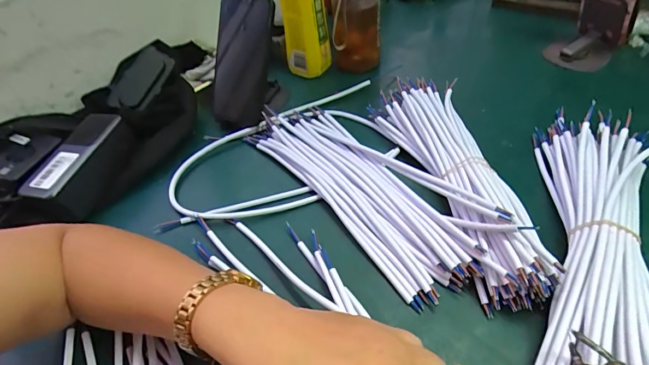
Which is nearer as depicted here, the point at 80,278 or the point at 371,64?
the point at 80,278

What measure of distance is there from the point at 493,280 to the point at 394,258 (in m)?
0.088

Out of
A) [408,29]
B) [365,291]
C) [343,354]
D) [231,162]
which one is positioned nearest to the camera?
[343,354]

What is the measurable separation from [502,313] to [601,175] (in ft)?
0.535

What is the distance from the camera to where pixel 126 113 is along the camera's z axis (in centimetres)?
47.7

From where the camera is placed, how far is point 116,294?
26.8 cm

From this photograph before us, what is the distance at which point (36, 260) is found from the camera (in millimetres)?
274

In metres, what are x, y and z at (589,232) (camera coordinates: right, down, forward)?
(0.222, 0.042, 0.310)

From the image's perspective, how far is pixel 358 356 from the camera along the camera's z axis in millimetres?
203

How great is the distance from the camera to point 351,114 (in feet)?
1.680

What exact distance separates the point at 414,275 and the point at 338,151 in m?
0.179

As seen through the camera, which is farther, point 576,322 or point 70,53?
point 70,53

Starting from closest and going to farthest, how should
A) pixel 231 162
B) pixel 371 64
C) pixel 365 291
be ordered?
pixel 365 291 → pixel 231 162 → pixel 371 64

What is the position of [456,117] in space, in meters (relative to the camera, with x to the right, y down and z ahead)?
(0.158, -0.077, 0.443)

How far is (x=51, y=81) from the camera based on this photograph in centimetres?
48.7

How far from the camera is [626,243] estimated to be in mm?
295

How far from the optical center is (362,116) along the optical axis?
50.6cm

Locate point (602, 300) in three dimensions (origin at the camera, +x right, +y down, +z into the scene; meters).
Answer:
(0.203, 0.086, 0.269)

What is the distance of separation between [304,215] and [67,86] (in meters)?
0.375

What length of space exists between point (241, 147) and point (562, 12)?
0.605 m

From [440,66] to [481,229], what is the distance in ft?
1.422

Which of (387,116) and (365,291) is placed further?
(387,116)

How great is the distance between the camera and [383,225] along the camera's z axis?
38.1 centimetres
